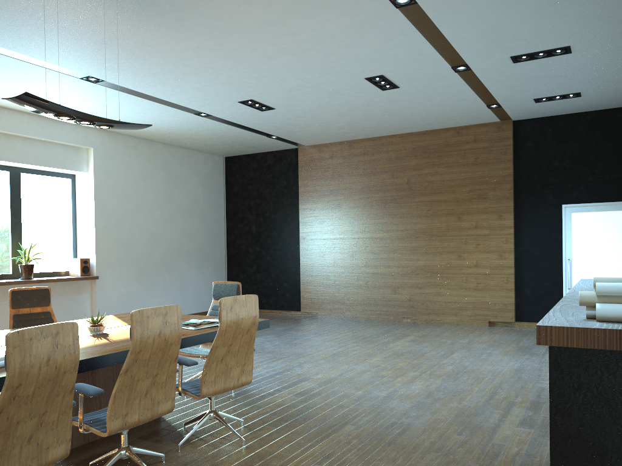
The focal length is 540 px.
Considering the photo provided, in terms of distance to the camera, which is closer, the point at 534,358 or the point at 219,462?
the point at 219,462

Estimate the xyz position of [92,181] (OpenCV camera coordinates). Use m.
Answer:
(-3.93, -1.37, 9.66)

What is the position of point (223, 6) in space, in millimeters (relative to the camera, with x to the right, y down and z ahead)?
(-805, -2319, 4970)

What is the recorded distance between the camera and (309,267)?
11654 mm

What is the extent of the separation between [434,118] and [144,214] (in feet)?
19.1

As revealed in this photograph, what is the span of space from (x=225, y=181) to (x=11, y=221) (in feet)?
16.7

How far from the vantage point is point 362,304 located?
11057mm

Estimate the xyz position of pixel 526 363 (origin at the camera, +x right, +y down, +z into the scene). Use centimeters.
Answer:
(269, 131, 669)

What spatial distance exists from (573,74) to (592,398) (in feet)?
22.6

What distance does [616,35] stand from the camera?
5.80 meters

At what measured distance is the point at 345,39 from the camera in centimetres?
580

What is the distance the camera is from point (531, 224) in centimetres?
954

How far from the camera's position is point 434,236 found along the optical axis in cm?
1030

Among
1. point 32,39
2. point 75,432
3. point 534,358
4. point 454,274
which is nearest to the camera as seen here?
point 75,432

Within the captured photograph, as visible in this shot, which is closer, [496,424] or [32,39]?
[496,424]

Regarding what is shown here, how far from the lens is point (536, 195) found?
373 inches

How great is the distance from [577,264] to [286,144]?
610 centimetres

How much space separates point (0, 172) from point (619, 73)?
928 cm

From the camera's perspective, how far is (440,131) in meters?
10.2

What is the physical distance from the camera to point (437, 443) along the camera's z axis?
400 cm

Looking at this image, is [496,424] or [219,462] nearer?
[219,462]

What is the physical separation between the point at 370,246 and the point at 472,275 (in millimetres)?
2095

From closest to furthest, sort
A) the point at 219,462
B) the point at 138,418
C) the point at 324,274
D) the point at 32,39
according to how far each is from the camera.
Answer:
the point at 138,418 < the point at 219,462 < the point at 32,39 < the point at 324,274
